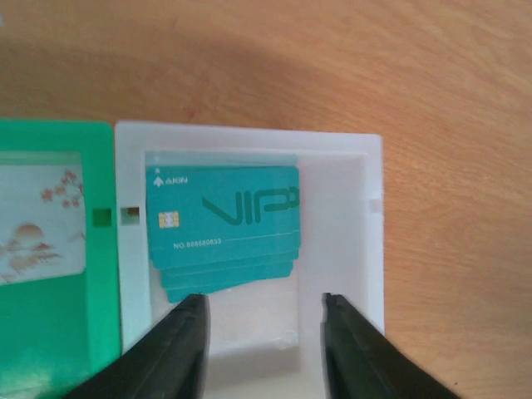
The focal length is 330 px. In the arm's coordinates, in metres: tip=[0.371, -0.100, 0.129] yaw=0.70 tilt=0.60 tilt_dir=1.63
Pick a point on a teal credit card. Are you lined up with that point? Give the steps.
Teal credit card: pixel (209, 215)
Spot straight below the gripper: (200, 256)
Gap right in the image ~ 0.004 m
Gap up in the image ~ 0.024 m
Image right, in the arm's axes = (cos(yaw), sin(yaw)) = (cos(0.70), sin(0.70)) = (0.765, 0.644)
Image up, in the arm's axes = (-sin(yaw), cos(yaw)) = (-0.644, 0.765)
Move = gap right * image right + gap up * image up = 0.004 * (0.765, 0.644) + 0.024 * (-0.644, 0.765) = (-0.012, 0.021) m
Target = tip + move = (0.371, -0.100) + (-0.012, 0.021) = (0.359, -0.079) m
Distance to move = sqrt((-0.012)**2 + 0.021**2) = 0.024 m
Lined up (within 0.02 m)? 0.024 >= 0.02, so no
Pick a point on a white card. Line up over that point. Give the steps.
White card: pixel (41, 195)
Spot straight below the gripper: (200, 256)
Gap right in the image ~ -0.081 m
Gap up in the image ~ 0.034 m
Image right, in the arm's axes = (cos(yaw), sin(yaw)) = (cos(0.70), sin(0.70)) = (0.765, 0.644)
Image up, in the arm's axes = (-sin(yaw), cos(yaw)) = (-0.644, 0.765)
Move = gap right * image right + gap up * image up = -0.081 * (0.765, 0.644) + 0.034 * (-0.644, 0.765) = (-0.084, -0.026) m
Target = tip + move = (0.371, -0.100) + (-0.084, -0.026) = (0.287, -0.126) m
Distance to move = sqrt((-0.084)**2 + (-0.026)**2) = 0.088 m
Lined up before moving (within 0.02 m)? 0.088 >= 0.02, so no
